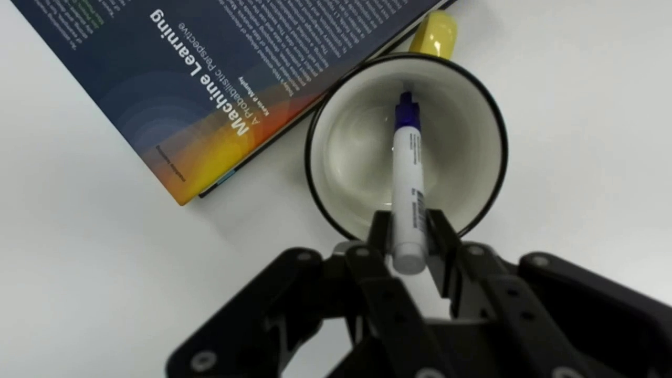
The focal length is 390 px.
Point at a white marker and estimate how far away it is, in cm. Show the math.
Pixel: (408, 167)
Endpoints: (392, 183), (424, 182)
Size in the image = √((424 − 392)² + (183 − 182)²) = 32 px
True size ≈ 1.4 cm
Distance = focal length × true size / size in the image = 390 × 1.4 / 32 = 17.1 cm
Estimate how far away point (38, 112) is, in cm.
26.6
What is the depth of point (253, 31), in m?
0.214
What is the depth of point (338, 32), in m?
0.213
